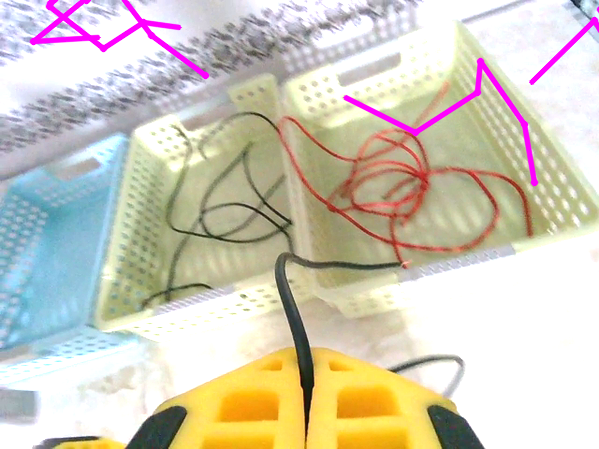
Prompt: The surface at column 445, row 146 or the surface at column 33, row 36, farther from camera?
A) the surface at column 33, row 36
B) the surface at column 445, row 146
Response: A

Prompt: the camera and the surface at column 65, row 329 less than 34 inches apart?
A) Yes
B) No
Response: A

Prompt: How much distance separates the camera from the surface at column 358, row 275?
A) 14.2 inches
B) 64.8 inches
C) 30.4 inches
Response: A

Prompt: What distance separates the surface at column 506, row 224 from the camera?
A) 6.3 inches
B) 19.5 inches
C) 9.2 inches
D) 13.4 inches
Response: D

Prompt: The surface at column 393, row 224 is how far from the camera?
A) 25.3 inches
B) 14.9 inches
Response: B

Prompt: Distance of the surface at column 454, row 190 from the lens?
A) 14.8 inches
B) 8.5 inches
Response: A

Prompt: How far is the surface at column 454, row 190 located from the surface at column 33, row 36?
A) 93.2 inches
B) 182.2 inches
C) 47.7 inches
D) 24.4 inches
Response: D

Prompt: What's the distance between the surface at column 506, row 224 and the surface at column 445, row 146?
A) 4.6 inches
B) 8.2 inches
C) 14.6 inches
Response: A

